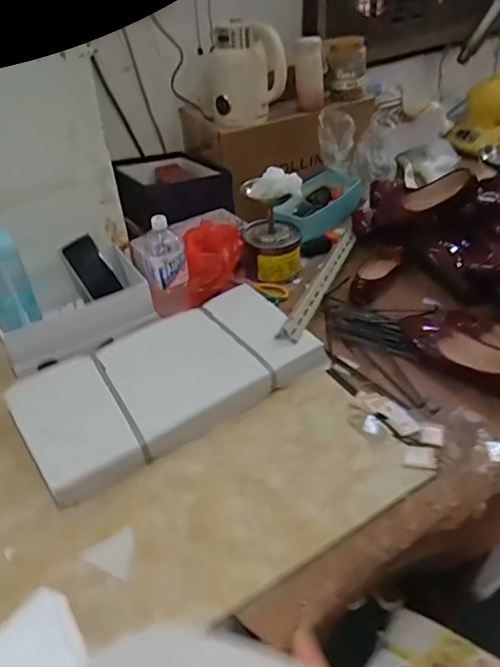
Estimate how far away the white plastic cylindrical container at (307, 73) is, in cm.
139.4
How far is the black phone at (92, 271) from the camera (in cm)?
119.1
